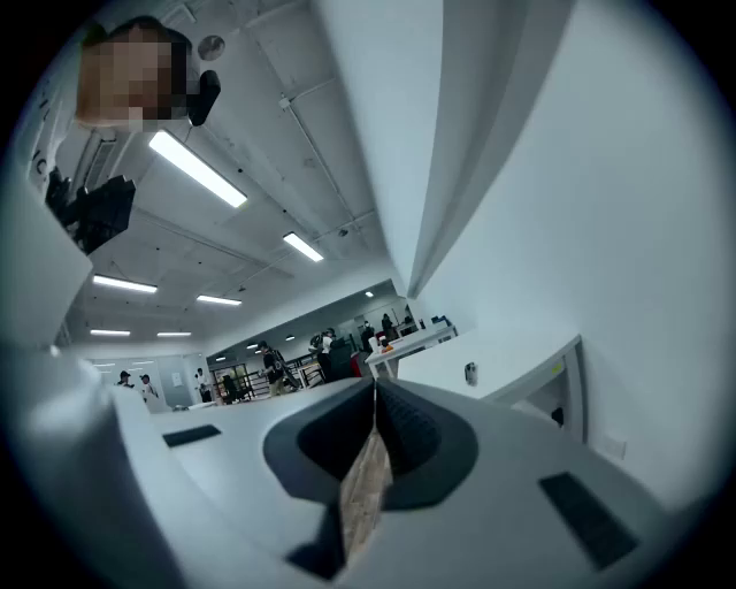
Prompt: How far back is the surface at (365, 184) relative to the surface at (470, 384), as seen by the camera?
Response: 2.09 m

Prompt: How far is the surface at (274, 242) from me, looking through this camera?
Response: 3.44 m

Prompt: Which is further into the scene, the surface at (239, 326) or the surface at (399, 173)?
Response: the surface at (239, 326)

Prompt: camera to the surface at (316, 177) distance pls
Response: 2.27 m

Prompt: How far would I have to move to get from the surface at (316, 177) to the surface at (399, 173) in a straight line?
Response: 1.97 m

